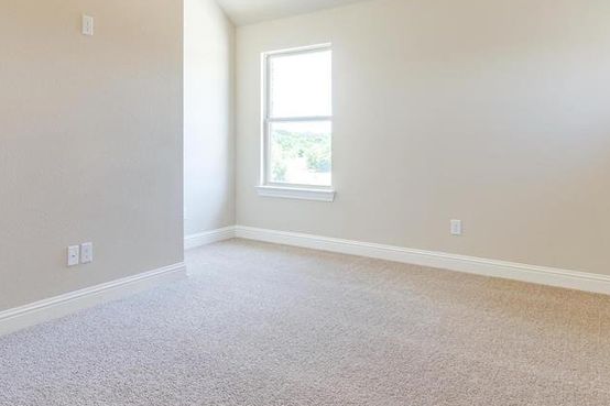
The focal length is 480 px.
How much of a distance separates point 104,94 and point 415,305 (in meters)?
2.53

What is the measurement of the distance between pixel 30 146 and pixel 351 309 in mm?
2246

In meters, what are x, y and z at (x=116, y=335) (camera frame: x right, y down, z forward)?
(-1.07, 0.74, 2.67)

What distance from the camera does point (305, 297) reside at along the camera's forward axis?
3.46m

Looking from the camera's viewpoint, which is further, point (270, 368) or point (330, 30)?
point (330, 30)

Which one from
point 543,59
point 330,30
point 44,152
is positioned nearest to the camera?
point 44,152

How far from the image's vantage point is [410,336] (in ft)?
9.38

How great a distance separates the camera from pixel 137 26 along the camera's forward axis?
127 inches

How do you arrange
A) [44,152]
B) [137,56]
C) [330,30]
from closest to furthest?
[44,152], [137,56], [330,30]

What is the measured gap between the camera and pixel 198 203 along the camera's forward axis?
16.5ft

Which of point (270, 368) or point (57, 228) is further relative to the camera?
point (57, 228)

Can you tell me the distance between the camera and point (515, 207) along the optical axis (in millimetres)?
4097

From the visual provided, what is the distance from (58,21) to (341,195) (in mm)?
3033

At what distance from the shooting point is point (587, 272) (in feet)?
12.7

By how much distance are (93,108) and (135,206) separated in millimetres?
767

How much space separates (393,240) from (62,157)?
3.00 metres

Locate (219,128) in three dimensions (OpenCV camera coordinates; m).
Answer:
(-0.96, -0.84, 5.24)

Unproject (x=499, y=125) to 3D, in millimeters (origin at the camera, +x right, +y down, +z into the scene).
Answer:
(1563, -643, 4099)

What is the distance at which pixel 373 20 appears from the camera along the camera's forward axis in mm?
4526

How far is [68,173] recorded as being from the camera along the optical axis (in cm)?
288

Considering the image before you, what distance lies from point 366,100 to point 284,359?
2.90 metres

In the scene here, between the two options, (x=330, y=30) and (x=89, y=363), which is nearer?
(x=89, y=363)

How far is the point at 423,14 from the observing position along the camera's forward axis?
14.1ft
